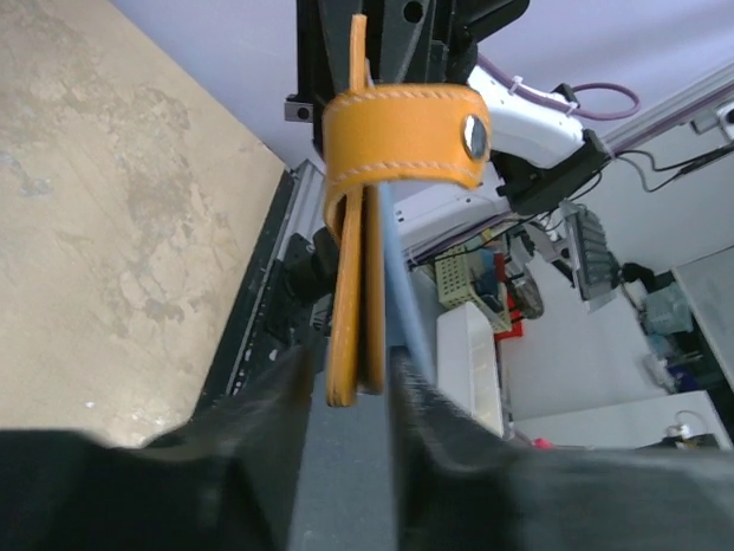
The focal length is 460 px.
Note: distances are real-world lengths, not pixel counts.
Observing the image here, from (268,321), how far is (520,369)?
2.68 m

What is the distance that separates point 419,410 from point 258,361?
0.53m

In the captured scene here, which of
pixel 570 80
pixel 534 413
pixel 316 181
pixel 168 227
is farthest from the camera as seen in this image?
pixel 534 413

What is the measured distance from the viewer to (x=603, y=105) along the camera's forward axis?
0.76 meters

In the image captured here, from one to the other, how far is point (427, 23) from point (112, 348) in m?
0.42

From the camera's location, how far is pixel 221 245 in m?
0.64

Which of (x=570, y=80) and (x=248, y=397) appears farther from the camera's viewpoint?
(x=570, y=80)

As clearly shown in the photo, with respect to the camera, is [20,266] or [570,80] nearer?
[20,266]

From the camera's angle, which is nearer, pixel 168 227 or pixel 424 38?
pixel 424 38

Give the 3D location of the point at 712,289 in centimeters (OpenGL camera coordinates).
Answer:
(215.4, -8.5, -279.6)

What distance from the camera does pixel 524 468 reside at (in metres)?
0.03

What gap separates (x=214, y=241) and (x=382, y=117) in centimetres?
57.5

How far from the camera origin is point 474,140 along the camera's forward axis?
3.76 inches

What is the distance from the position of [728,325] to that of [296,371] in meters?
3.31

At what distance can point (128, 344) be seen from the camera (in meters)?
0.47

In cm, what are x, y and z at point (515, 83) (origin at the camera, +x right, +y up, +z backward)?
(13.5, 17.4, -41.2)

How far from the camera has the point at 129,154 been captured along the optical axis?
0.58 m

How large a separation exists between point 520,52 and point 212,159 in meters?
0.51

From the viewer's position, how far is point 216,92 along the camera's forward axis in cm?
79.3

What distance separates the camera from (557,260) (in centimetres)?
95.5

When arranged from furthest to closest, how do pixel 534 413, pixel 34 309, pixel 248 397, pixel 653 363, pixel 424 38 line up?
pixel 534 413 > pixel 653 363 > pixel 34 309 > pixel 424 38 > pixel 248 397

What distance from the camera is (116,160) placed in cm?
56.1

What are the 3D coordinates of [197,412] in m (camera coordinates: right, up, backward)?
(-0.185, -0.149, -0.503)
